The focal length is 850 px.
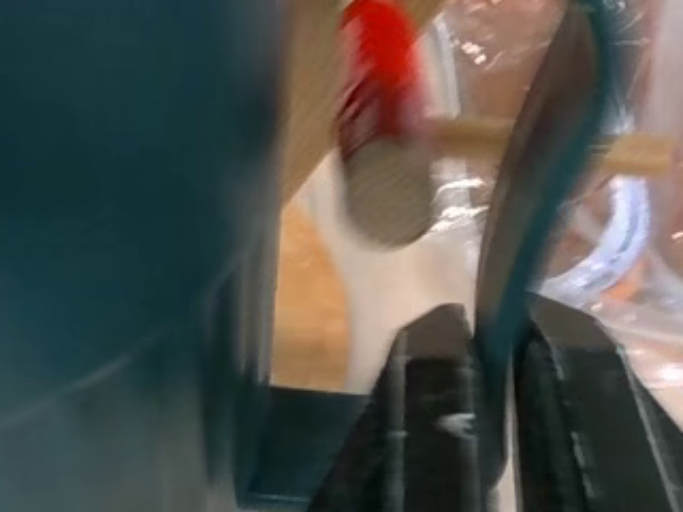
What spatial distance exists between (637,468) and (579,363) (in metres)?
0.01

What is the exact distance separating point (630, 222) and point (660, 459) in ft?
0.65

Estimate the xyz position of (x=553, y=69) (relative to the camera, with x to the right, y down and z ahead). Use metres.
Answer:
(0.019, -0.017, 0.075)

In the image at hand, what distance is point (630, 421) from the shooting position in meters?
0.07

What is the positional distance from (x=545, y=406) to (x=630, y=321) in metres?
0.20

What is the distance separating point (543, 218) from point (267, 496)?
48 millimetres

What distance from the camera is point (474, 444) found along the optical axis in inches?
2.69

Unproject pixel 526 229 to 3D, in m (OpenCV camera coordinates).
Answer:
(0.017, -0.002, 0.078)

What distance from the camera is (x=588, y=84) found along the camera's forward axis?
0.218ft

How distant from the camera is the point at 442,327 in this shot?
82 mm

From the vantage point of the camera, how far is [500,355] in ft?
0.28

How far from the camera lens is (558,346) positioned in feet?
0.26

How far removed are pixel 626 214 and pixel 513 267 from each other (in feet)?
0.61

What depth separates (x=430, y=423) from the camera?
70 millimetres

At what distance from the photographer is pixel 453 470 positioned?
0.217 feet

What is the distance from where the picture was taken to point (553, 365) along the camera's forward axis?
0.08 metres

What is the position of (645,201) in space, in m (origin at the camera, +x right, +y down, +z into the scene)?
(0.096, -0.017, 0.259)
